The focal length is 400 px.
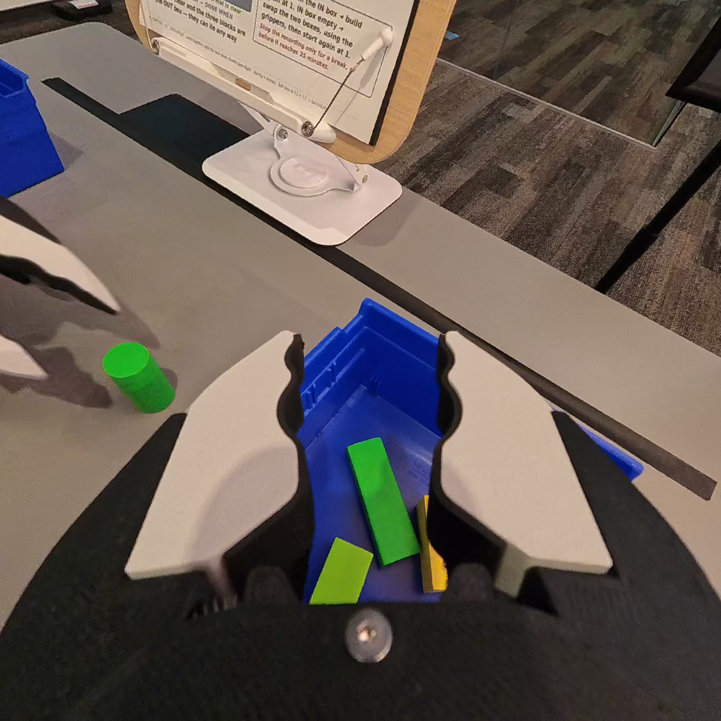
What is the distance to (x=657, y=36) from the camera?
10.179ft

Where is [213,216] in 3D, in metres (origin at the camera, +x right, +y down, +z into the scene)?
(-0.171, -0.169, 0.473)

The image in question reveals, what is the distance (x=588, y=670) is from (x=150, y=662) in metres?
0.052

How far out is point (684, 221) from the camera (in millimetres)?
1767

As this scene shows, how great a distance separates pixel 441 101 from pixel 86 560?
2632mm

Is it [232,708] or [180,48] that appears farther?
[180,48]

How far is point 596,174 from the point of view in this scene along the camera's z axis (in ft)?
6.302

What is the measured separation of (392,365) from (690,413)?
1.025 feet

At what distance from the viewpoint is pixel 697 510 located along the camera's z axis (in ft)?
1.089

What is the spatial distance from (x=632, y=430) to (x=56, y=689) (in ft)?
1.425

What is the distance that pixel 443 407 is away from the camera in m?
0.103

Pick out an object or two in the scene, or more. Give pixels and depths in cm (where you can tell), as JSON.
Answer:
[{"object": "cylinder", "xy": [138, 376], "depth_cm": 29.5}, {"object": "white stand", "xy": [301, 186], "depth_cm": 50.1}, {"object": "green plank", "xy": [380, 499], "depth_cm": 29.9}, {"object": "lighter green block", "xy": [341, 571], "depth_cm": 27.2}, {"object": "yellow block", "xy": [429, 551]}, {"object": "blue bin", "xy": [365, 348], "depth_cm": 32.6}]

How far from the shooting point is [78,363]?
36.0 centimetres

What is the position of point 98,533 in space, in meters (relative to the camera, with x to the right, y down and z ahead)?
(-0.043, 0.029, 0.068)

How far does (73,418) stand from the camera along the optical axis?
0.333 m

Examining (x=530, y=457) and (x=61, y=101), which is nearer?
(x=530, y=457)

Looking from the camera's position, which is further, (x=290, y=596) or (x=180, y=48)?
(x=180, y=48)

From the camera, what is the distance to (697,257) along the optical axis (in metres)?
1.637
